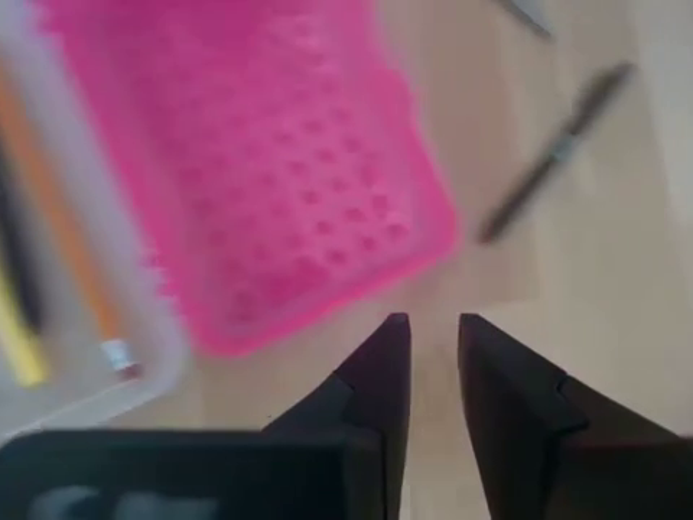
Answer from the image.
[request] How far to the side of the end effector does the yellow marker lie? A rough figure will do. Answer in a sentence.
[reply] Taken left-right from the claw, the yellow marker is located 166 mm to the left.
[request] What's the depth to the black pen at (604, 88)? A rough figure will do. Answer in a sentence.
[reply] The black pen at (604, 88) lies at roughly 282 mm from the camera.
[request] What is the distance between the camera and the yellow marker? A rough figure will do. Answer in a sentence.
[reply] From the lens, the yellow marker is about 200 mm away.
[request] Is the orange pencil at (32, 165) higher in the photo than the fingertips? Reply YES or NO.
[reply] YES.
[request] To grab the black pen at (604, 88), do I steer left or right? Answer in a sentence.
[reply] To grasp the black pen at (604, 88), the jaws have to slide right.
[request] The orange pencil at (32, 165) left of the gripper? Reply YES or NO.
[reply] YES
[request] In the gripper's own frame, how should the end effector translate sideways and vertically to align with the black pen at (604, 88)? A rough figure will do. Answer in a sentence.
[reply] The alignment correction needed for the black pen at (604, 88) in gripper coordinates is 121 mm to the right and 53 mm up.
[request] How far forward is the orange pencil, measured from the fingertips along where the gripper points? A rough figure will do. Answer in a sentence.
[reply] The approach depth from the fingertips to the orange pencil is about 122 mm.
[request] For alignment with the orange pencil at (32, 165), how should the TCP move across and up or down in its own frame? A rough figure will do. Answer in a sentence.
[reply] The alignment correction needed for the orange pencil at (32, 165) in gripper coordinates is 176 mm to the left and 20 mm up.
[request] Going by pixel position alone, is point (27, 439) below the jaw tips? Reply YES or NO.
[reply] YES.
